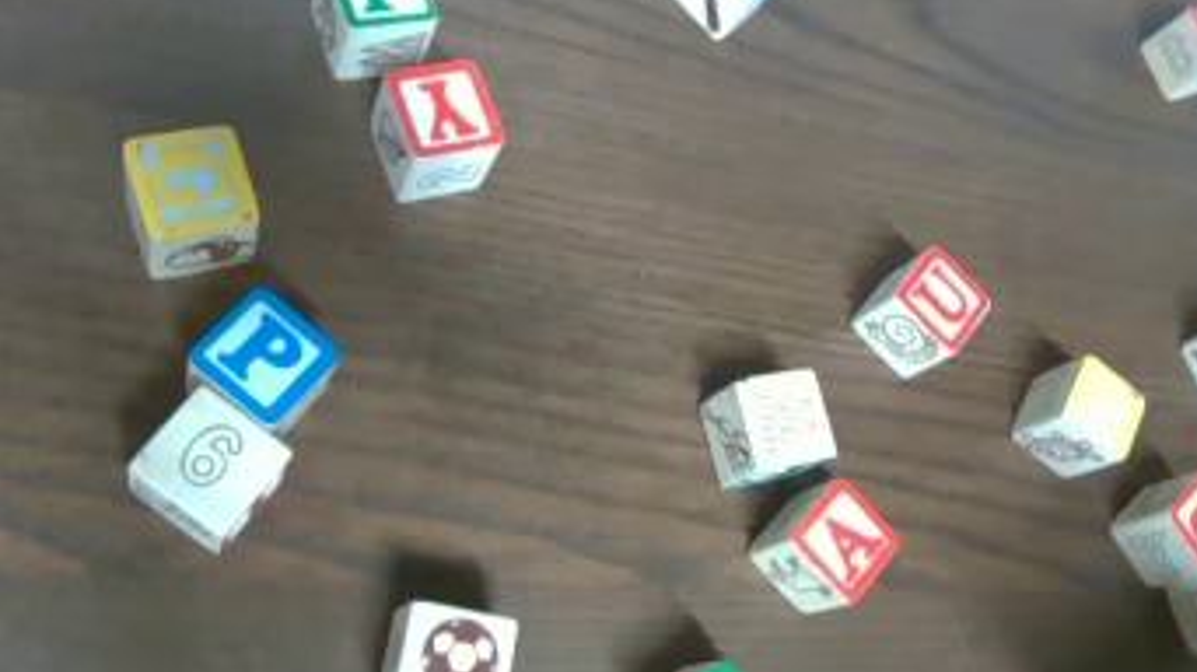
Suppose something hits the yellow block at <187, 180> on the side opposite the pale block at <453, 645>. Does the yellow block at <187, 180> move left or right in the image?
right
Scanning the image right to left, which of the pale block at <453, 645> or the yellow block at <187, 180> would the arm reach last?
the yellow block
